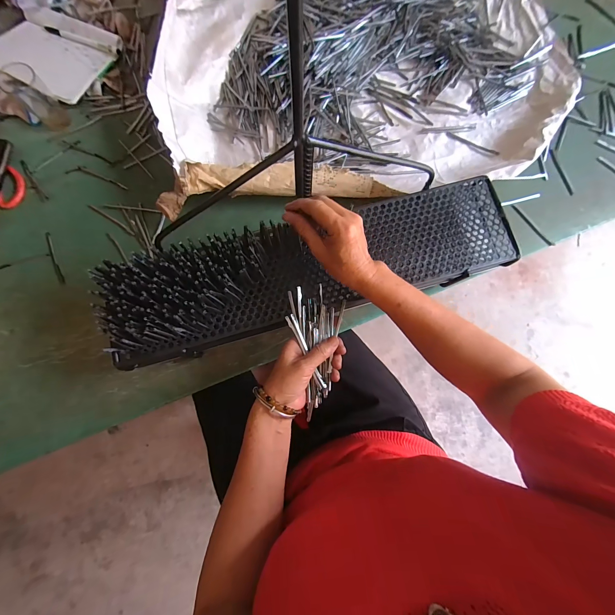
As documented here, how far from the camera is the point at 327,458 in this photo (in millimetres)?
402

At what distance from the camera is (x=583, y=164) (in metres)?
0.54

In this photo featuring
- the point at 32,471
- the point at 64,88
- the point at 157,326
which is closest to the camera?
the point at 157,326

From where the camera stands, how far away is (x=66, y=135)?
1.713ft

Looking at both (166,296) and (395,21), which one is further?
(395,21)

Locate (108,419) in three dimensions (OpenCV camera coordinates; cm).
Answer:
(-31.2, 17.6, 42.8)

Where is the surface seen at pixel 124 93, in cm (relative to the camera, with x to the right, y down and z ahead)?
(-36.1, -42.2, 53.5)

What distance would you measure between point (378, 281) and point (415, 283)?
0.337ft

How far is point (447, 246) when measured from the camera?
1.370ft

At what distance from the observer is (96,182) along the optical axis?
1.648 feet

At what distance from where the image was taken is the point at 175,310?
1.122 ft

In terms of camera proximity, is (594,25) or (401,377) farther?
(401,377)

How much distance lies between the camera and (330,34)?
547 mm

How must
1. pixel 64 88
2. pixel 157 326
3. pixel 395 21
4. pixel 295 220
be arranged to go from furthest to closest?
pixel 395 21 > pixel 64 88 > pixel 157 326 > pixel 295 220

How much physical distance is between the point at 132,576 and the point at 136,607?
0.10m

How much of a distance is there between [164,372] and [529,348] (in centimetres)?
134.3

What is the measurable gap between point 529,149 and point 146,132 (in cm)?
71.0

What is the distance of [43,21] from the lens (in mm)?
539

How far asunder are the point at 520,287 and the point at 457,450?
72.7 centimetres

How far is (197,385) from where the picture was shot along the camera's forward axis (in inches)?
17.93

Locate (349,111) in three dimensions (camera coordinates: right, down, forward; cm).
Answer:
(8.1, -38.1, 53.0)

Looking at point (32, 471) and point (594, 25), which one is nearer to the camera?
point (594, 25)

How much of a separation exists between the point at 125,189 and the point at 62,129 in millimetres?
182
